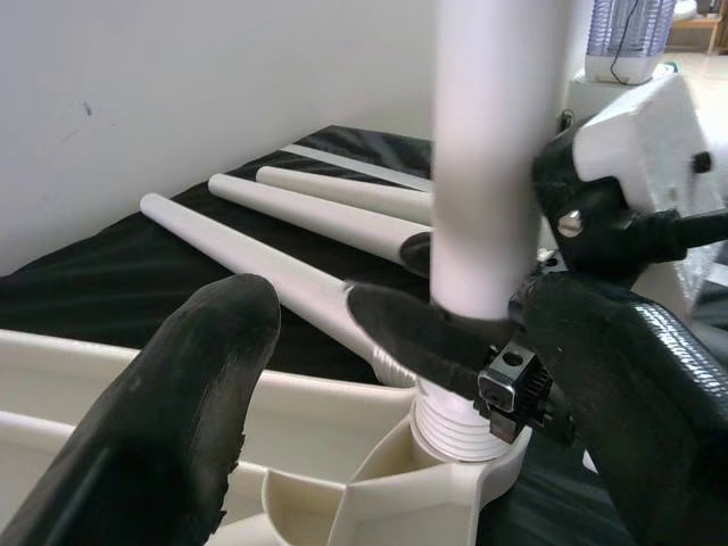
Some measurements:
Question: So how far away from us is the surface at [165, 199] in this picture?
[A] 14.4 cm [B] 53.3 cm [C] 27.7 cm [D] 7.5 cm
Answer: [B] 53.3 cm

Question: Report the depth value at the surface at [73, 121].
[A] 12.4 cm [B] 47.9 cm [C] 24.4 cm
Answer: [B] 47.9 cm

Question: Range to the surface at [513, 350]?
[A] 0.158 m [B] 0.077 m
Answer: [A] 0.158 m

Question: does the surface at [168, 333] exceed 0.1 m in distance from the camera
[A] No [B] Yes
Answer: [A] No

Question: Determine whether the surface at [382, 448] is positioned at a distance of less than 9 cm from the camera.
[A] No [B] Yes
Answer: [A] No

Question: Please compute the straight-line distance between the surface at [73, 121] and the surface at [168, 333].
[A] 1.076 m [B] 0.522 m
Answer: [B] 0.522 m

